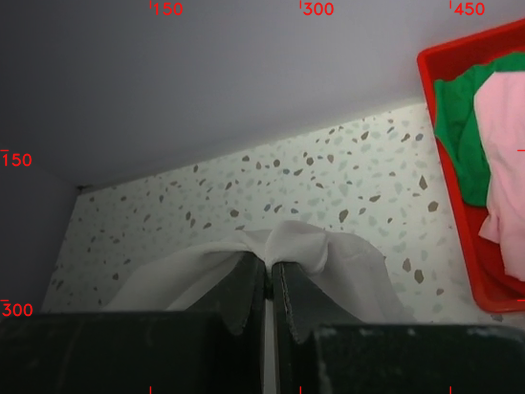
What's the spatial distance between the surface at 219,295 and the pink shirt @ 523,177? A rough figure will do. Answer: The distance is about 53 cm.
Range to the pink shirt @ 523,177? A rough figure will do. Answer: The camera is 48 cm from the pink shirt @ 523,177.
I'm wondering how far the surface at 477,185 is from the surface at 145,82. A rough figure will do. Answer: I get 58 cm.
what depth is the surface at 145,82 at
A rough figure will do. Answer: Depth: 70 cm.
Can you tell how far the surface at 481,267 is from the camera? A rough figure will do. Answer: Roughly 48 cm from the viewpoint.
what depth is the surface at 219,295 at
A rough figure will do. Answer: Maybe 9 cm.
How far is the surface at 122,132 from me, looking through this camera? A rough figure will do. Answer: Looks like 82 cm.
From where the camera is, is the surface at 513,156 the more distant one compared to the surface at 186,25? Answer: No
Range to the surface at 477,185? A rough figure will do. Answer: Around 52 cm.
